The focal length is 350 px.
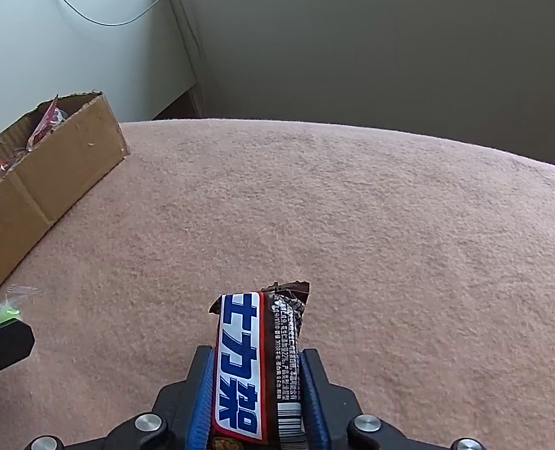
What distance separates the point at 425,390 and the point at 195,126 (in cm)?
27.2

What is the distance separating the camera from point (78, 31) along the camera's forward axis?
0.45 metres

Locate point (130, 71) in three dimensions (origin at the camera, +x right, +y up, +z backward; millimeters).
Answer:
(-279, 313, -591)

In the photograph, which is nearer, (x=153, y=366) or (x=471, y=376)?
(x=471, y=376)

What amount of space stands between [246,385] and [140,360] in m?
0.07

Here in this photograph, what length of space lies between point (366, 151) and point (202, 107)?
2.297ft

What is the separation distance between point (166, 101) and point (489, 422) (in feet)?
2.53

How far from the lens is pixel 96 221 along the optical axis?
0.740 feet

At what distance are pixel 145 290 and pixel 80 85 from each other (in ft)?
1.64

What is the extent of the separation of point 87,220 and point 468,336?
25.0 cm

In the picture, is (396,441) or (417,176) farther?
(417,176)

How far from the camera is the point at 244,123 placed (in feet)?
0.93

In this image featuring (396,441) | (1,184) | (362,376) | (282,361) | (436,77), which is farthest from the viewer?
(436,77)

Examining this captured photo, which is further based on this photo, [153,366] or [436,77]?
[436,77]

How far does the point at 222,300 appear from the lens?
124 millimetres

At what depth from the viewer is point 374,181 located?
0.21 m

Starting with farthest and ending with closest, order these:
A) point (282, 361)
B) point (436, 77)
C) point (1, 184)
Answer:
1. point (436, 77)
2. point (1, 184)
3. point (282, 361)

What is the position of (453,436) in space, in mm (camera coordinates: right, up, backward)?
(69, -76, -100)

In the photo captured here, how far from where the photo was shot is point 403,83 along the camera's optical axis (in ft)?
1.96

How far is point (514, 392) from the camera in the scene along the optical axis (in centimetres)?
10.5

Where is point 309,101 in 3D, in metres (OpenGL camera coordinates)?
(0.070, 0.267, -0.712)

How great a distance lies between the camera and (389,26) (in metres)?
0.53

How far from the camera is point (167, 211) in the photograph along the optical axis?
0.22 metres
